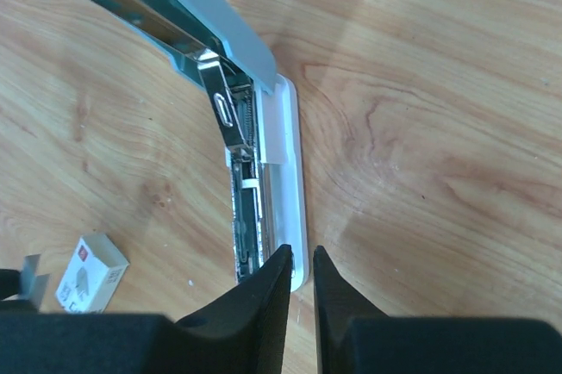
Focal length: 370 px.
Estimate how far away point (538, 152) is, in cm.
13.9
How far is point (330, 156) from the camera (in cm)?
17.5
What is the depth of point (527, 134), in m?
0.14
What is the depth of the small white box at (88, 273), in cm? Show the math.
True span ≈ 3.3 cm
Edges: (69, 264), (115, 287)
Apparent span = √((115 - 69)² + (287 - 264)²) = 51 px
Depth = focal length × true span / apparent span = 370 × 3.3 / 51 = 23.9 cm
